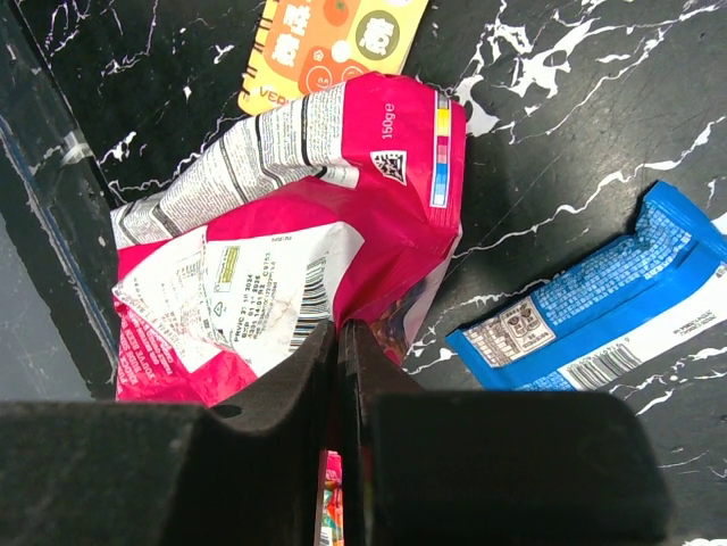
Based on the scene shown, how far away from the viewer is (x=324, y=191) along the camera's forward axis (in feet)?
0.60

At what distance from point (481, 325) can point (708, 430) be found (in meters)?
0.11

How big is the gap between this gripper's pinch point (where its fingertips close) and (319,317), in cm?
0.8

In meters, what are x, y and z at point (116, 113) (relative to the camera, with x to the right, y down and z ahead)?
(-0.166, -0.110, 0.297)

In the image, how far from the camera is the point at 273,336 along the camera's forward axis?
6.54 inches

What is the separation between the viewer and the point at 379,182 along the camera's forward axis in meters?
0.18

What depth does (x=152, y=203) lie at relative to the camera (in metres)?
0.24

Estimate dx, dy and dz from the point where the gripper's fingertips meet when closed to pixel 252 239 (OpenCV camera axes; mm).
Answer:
(-38, -32, 37)

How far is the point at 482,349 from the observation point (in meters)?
0.23

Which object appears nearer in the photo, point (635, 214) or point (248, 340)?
point (248, 340)

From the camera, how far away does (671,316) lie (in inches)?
7.11

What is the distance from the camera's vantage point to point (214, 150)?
0.22 meters

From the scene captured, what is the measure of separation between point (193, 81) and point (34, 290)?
245 mm

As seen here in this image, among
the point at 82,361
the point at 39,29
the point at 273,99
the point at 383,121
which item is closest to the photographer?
the point at 383,121

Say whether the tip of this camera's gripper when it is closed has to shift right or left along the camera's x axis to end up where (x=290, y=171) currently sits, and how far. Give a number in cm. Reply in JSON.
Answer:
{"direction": "left", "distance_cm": 2.6}

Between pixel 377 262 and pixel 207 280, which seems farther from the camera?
pixel 207 280

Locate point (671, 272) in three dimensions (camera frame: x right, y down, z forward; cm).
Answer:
(12.3, -0.2, 17.6)

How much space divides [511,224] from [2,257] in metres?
0.42

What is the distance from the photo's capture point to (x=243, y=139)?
0.21 meters

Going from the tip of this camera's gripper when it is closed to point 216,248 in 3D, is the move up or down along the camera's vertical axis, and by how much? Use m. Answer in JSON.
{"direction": "up", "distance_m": 0.029}

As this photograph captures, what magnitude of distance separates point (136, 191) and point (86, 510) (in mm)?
320

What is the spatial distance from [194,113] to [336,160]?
137 mm

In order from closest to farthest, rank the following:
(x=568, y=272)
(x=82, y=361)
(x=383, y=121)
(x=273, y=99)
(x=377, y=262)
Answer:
(x=377, y=262), (x=383, y=121), (x=568, y=272), (x=273, y=99), (x=82, y=361)

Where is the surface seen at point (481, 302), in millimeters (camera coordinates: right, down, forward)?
(61, 13, 234)

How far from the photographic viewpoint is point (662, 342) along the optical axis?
18.7 centimetres

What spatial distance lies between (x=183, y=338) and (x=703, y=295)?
22.7 cm

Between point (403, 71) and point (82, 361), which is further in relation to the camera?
point (82, 361)
